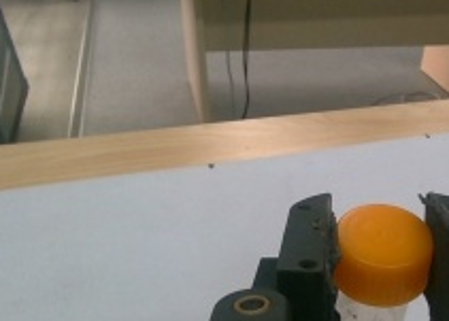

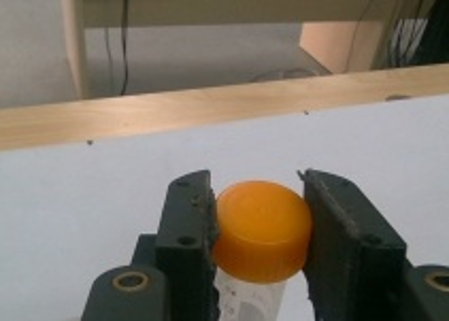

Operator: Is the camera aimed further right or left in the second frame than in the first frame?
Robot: right
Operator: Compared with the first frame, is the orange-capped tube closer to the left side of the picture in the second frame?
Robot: yes
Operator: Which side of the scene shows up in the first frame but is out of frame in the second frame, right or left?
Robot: left
